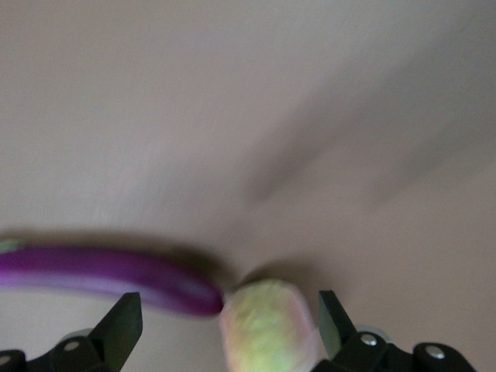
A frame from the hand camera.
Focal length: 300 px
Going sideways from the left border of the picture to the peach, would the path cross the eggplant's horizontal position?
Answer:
yes
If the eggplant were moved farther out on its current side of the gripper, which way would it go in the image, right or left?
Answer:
left
